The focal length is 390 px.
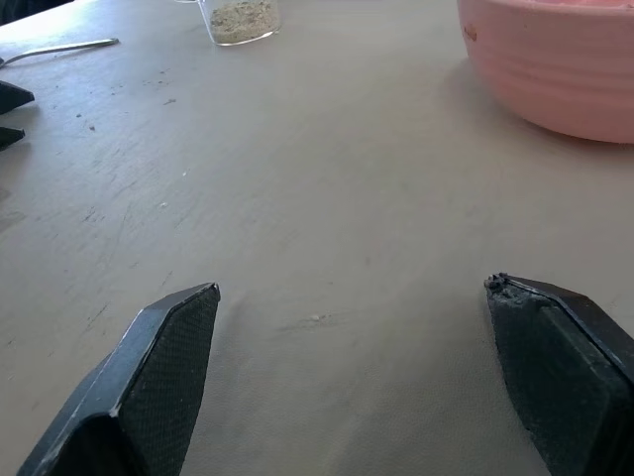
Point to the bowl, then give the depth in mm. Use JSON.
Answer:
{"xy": [556, 69], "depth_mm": 126}

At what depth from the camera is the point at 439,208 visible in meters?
0.136

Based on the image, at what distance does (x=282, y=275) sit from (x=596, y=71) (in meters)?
0.117

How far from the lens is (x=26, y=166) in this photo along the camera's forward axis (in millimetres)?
227

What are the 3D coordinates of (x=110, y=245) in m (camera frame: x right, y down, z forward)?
(-0.081, 0.003, 0.156)

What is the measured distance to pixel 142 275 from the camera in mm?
139

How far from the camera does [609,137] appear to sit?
5.39 inches

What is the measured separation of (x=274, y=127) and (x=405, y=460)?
0.534 feet

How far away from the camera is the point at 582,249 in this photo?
0.368 ft

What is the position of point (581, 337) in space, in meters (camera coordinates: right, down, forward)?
(0.046, 0.017, 0.066)

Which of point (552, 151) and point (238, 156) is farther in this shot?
point (238, 156)

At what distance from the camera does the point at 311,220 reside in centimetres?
14.4

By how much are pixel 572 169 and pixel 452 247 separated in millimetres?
58

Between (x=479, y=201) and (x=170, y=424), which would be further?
(x=479, y=201)

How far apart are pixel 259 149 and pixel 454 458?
5.90 inches

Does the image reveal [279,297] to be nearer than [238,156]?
Yes

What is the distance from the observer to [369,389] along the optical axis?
9.6 centimetres

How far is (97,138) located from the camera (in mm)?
235
